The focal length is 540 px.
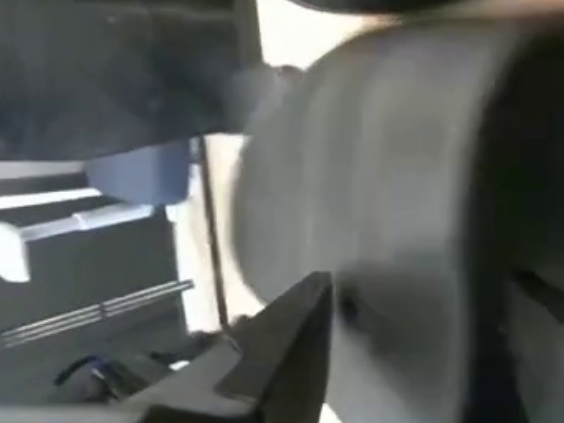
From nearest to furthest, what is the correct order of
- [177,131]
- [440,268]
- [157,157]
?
[440,268] → [177,131] → [157,157]

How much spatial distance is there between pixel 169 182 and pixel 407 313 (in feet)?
3.219

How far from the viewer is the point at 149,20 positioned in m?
0.509

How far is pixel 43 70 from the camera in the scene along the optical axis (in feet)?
1.586

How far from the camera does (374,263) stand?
10.1 centimetres

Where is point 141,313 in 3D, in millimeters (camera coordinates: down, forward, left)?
(372, 2061, 501)

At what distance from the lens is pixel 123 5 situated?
494 millimetres

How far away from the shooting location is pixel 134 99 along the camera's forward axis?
0.530m

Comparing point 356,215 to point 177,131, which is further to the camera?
point 177,131

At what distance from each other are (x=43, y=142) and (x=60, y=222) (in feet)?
2.059

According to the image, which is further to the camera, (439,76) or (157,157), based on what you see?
(157,157)

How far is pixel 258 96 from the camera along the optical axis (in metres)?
0.225

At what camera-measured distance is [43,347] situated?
1.956 metres

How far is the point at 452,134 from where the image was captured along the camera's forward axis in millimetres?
79

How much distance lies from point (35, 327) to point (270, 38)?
6.281ft

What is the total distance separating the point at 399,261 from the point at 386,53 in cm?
4.5

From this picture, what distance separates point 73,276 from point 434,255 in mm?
1957

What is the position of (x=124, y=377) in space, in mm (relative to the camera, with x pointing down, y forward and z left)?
(126, 429, 116)

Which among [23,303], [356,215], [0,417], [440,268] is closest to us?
[0,417]

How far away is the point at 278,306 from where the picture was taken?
8.7 cm

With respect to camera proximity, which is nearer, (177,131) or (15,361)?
(177,131)

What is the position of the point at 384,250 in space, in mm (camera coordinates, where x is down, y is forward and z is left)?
(7, 97, -19)

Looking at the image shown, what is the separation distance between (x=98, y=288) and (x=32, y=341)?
10.36 inches
